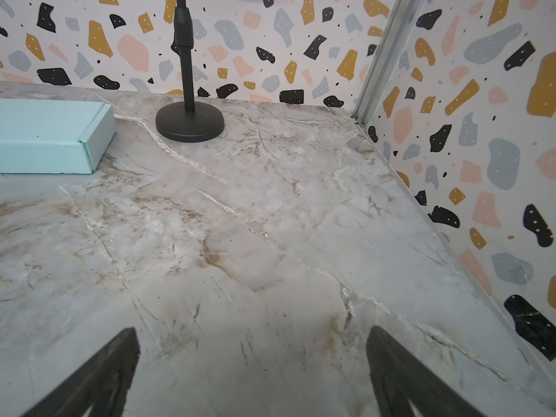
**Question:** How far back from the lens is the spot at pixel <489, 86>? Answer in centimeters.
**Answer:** 34.1 cm

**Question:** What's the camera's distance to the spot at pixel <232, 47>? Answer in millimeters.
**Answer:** 457 mm

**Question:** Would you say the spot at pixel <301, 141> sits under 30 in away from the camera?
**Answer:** yes

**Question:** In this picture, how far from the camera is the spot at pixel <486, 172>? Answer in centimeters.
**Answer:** 34.0 cm

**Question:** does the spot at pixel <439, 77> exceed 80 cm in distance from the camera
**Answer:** no

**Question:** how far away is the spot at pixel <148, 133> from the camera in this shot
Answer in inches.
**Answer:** 14.0 in

